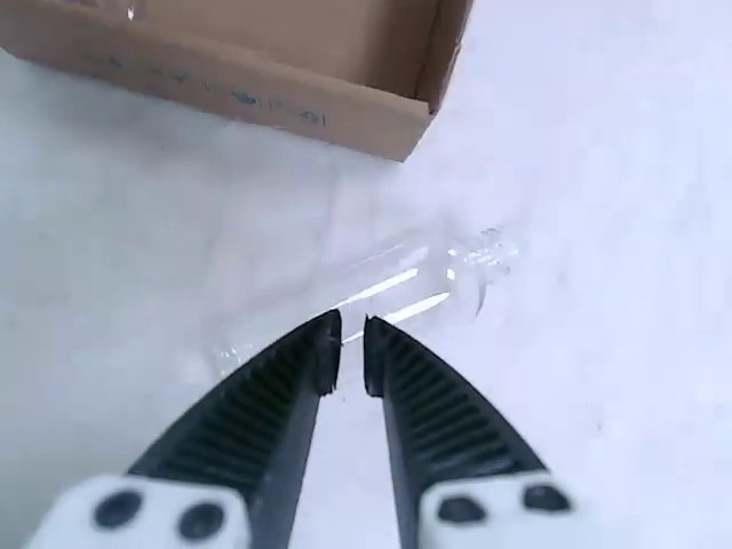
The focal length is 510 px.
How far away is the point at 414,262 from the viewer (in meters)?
0.210

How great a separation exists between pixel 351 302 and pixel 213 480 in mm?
126

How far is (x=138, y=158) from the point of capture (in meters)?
0.202

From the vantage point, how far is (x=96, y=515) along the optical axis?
7.1cm

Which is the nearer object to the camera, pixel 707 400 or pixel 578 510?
pixel 578 510

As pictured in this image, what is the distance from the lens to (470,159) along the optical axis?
21.6 centimetres

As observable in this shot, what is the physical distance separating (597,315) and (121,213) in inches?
7.65

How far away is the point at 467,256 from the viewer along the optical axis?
0.695 ft

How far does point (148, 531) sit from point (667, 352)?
0.690 feet

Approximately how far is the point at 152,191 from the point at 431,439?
6.19 inches

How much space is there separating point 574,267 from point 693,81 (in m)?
0.106

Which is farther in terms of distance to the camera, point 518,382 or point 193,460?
point 518,382

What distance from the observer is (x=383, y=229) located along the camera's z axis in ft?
0.686

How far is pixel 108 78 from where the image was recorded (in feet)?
0.641

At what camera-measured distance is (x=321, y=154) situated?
210 millimetres

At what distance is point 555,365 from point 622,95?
0.122 m

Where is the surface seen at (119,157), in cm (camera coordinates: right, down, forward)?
(-9.9, -4.6, 20.1)

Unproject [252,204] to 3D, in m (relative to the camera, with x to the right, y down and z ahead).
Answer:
(-0.048, -0.028, 0.205)

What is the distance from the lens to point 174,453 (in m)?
0.087

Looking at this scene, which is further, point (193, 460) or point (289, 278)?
point (289, 278)

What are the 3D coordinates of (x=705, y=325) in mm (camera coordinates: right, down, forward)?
(139, 21, 217)
